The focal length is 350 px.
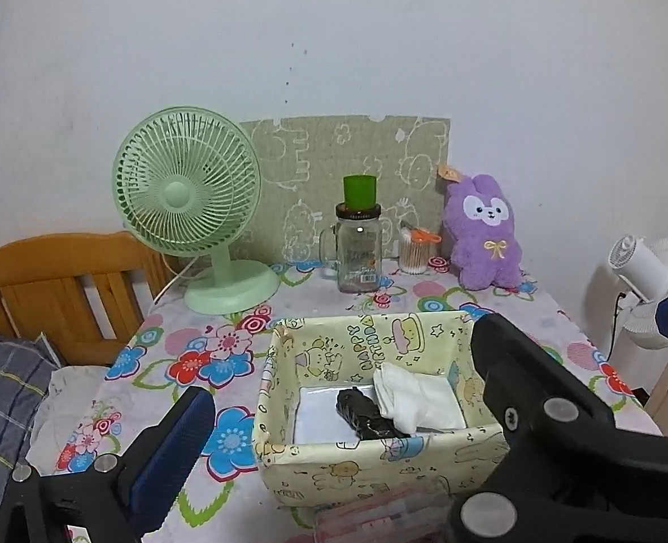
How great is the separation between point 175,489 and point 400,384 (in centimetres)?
26.0

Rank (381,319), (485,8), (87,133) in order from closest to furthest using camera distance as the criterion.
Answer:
(381,319)
(485,8)
(87,133)

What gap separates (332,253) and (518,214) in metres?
0.410

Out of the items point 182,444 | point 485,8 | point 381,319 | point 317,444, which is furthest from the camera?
point 485,8

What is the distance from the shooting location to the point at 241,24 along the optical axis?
50.2 cm

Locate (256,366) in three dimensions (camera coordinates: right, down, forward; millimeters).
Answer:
(-100, 120, 424)

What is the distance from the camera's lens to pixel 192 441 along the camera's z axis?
3.59 inches

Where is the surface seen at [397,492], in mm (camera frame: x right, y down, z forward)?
(46, 168, 222)

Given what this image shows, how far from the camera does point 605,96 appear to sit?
53.4 cm

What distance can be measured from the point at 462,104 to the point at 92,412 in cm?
77.5

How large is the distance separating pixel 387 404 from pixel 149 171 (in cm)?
39.6

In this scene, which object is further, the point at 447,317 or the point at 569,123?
the point at 569,123

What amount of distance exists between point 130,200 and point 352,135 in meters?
0.394

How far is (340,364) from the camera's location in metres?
0.352

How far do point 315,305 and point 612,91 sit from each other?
2.689ft

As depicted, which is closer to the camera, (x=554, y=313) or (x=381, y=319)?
(x=381, y=319)

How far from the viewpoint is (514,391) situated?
2.57 inches

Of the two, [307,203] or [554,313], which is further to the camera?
[307,203]

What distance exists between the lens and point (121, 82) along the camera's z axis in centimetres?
52.8

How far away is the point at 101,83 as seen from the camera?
52.2cm

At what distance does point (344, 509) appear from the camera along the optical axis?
0.222 meters

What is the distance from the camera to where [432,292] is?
56.6 centimetres

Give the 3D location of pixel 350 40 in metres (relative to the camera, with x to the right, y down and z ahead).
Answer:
(0.022, -0.416, 0.524)
